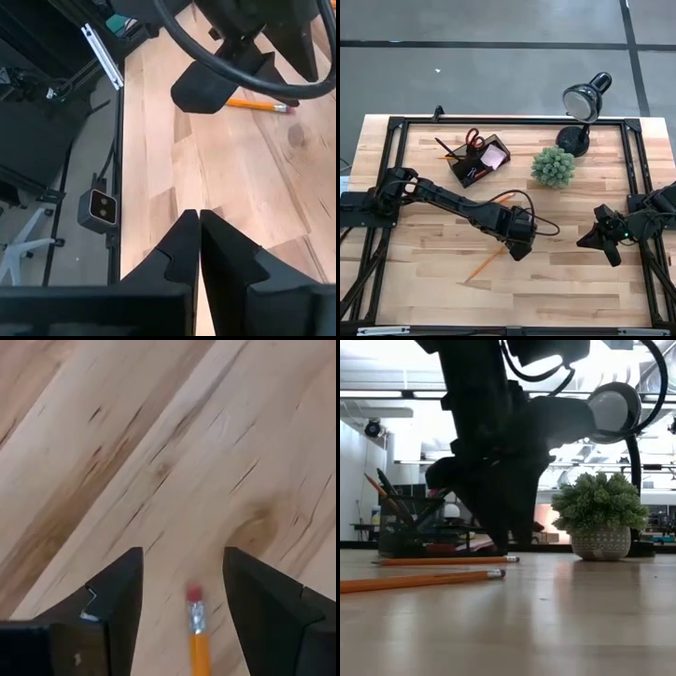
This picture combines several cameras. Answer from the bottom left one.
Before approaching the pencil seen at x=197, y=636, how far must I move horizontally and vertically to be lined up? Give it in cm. 0.6 centimetres to the right, 4.5 centimetres down
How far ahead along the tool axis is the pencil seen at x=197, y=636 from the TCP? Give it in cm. about 1.3 centimetres
